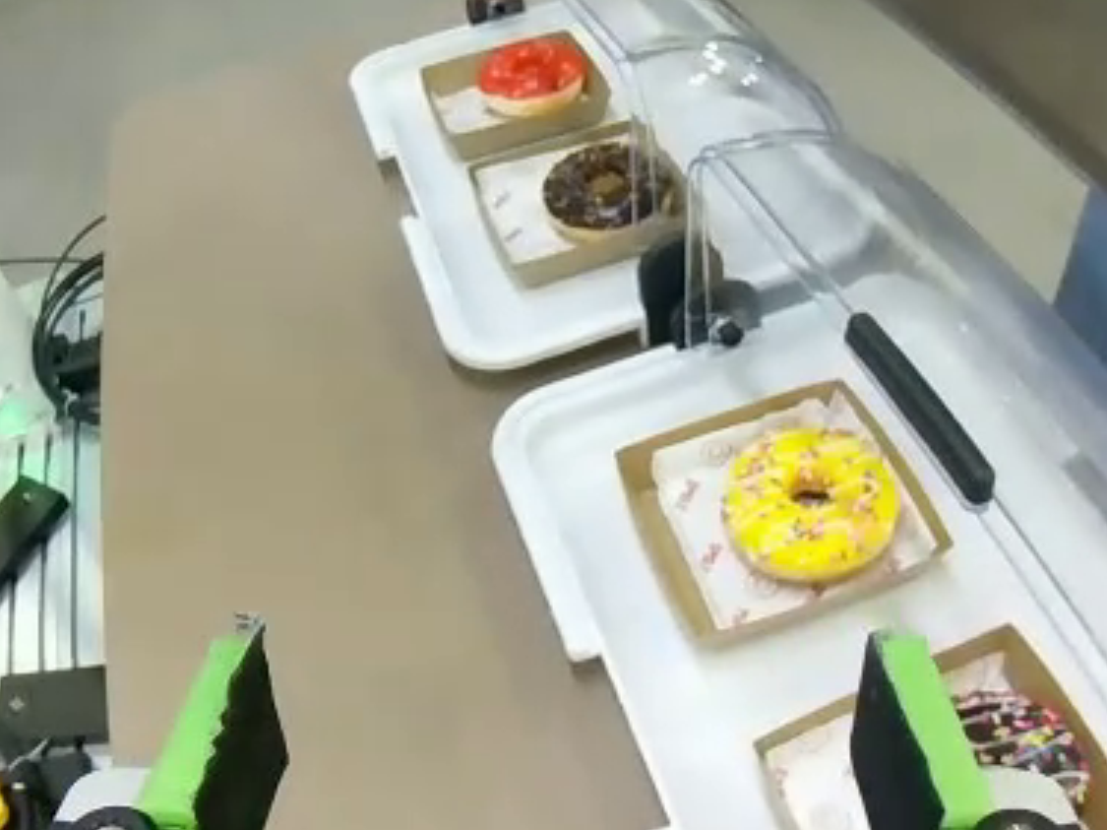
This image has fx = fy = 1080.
Check which of the yellow donut at pixel (810, 506) and the chocolate donut at pixel (606, 187) is farther from the camera. Answer: chocolate donut
More than 13 cm wide: is that true of the yellow donut at pixel (810, 506)? Write 1 for yes and 0 for no. Answer: 0
What's the as-the-crow-flies distance from the yellow donut at pixel (810, 506) to the chocolate donut at pixel (606, 187) in cm? Answer: 30.0
